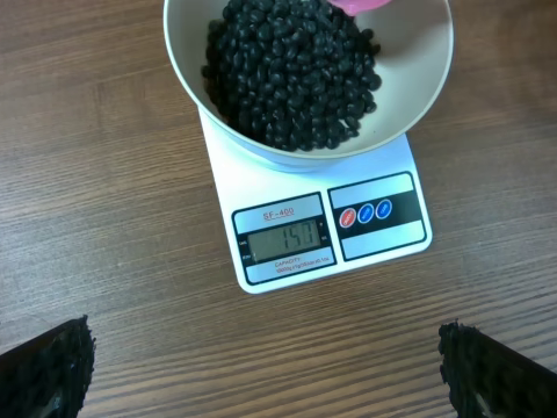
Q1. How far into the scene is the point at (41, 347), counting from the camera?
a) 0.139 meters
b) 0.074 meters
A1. b

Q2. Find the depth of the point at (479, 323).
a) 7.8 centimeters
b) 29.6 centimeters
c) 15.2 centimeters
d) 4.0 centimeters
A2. b

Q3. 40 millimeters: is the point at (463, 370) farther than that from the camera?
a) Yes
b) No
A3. a

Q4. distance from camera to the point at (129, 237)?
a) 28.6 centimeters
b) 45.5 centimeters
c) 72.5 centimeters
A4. a

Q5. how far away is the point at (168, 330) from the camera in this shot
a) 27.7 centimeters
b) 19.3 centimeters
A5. a

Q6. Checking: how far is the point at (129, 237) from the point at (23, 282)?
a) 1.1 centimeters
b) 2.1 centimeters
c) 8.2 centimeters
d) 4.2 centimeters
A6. c

